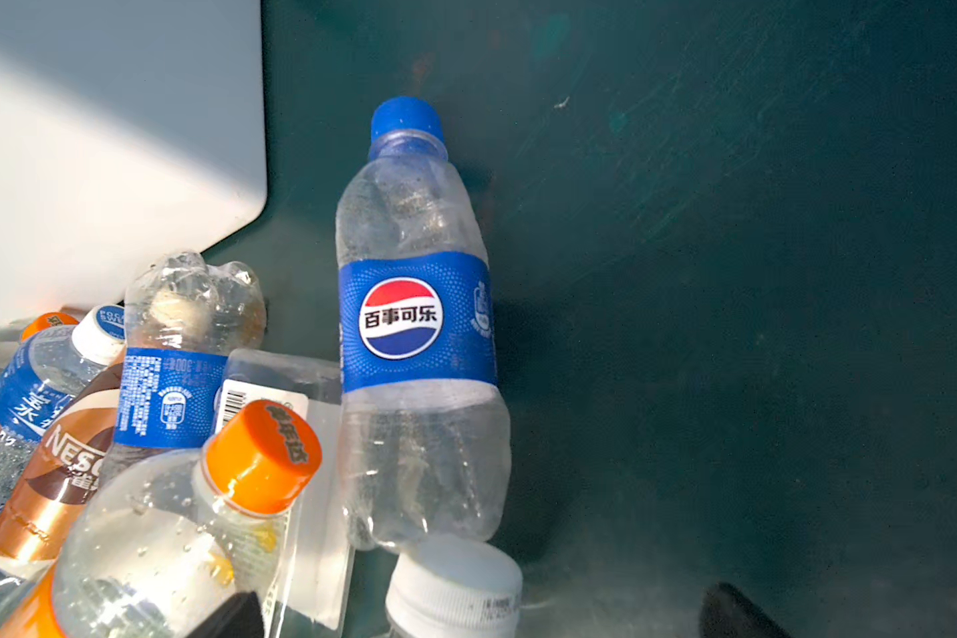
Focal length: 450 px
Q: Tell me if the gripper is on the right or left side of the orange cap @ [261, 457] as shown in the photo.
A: right
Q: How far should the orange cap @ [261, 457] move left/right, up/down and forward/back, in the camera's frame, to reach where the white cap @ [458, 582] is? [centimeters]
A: 5.7 to the right, 3.1 down and 0.6 back
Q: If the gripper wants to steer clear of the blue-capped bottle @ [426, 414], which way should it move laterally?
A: right
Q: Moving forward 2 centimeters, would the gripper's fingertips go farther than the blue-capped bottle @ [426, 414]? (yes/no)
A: no
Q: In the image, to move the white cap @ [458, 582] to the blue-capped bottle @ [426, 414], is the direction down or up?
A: up
